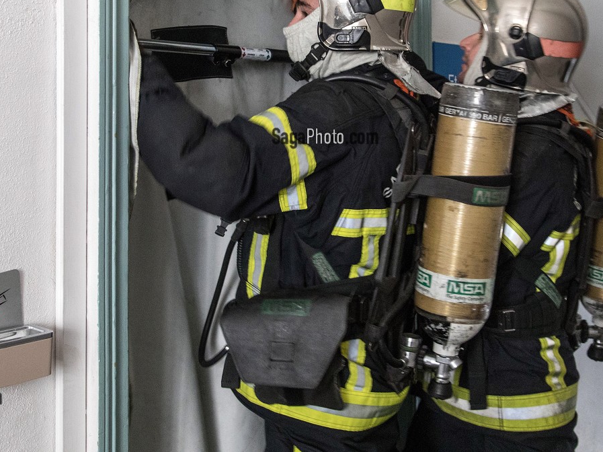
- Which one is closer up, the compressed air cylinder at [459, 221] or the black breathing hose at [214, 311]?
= compressed air cylinder
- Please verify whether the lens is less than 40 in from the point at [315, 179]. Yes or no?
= No.
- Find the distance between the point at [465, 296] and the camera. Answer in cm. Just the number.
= 172.2
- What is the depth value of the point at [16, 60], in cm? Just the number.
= 156.0
